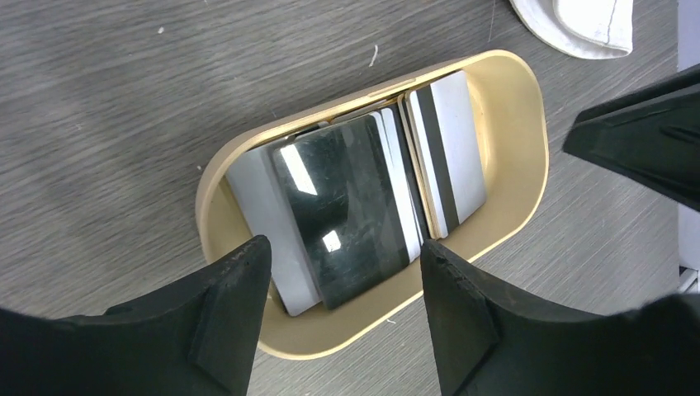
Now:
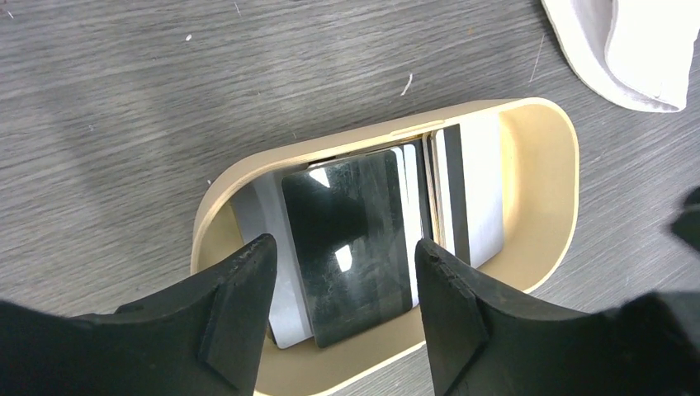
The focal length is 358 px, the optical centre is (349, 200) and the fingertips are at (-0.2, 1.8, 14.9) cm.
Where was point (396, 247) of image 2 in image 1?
[387, 207]
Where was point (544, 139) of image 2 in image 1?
[509, 90]
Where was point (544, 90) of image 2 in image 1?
[502, 48]
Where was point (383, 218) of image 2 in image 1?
[371, 179]
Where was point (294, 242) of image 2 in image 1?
[293, 214]
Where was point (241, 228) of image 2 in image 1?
[236, 205]
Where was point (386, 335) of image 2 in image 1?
[389, 290]
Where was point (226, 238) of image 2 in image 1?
[227, 217]
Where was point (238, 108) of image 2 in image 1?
[217, 94]
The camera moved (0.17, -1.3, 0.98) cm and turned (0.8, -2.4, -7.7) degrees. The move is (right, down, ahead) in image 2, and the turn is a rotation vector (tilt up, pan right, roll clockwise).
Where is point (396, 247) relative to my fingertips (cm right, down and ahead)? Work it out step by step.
In image 1: (387, 207)
Lens distortion: small
Corrected for the turn = (387, 207) rotated by (-0.8, 2.4, 7.7) degrees = (401, 218)
Shift in y = 218 - 247 = -29 px
Pixels from centre = 218 - 200 = 18 px
Depth = (focal length × move down - pixels from centre × move ahead) / shift = (358 × (-1.3) - 18 × 0.98) / (-29) = (-465.4 - 17.64) / (-29) = -483.04 / (-29) = 16.7 cm
Right of the camera = (x - centre x) × depth / focal length = (396 - 349) × 16.7 / 358 = 2.2 cm
Down from the camera = (y - centre y) × depth / focal length = (247 - 200) × 16.7 / 358 = 2.2 cm
From the fingertips = (right, down, depth) - fingertips = (2.2, 2.2, 16.7) - (-0.2, 1.8, 14.9) = (2.4, 0.4, 1.8) cm
Between the fingers? maybe
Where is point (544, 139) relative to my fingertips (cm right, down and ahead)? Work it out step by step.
In image 1: (509, 90)
Lens distortion: small
Corrected for the turn = (509, 90) rotated by (-0.8, 2.4, 7.7) degrees = (540, 117)
Shift in y = 117 - 139 = -22 px
Pixels from centre = 117 - 200 = -83 px
Depth = (focal length × move down - pixels from centre × move ahead) / shift = (358 × (-1.3) - (-83) × 0.98) / (-22) = (-465.4 - (-81.34)) / (-22) = -384.06 / (-22) = 17.5 cm
Right of the camera = (x - centre x) × depth / focal length = (544 - 349) × 17.5 / 358 = 9.5 cm
Down from the camera = (y - centre y) × depth / focal length = (139 - 200) × 17.5 / 358 = -3.0 cm
From the fingertips = (right, down, depth) - fingertips = (9.5, -3.0, 17.5) - (-0.2, 1.8, 14.9) = (9.7, -4.8, 2.6) cm
Between the fingers? no
